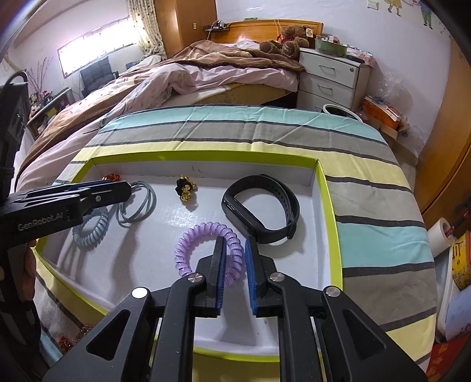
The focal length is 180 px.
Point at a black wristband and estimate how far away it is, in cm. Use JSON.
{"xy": [244, 220], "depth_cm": 12.9}
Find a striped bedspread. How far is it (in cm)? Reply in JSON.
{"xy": [385, 249], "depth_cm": 11.5}
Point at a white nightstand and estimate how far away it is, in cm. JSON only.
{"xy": [331, 80], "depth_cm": 79.3}
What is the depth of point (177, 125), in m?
0.267
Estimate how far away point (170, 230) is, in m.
0.148
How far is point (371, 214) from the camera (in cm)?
14.1
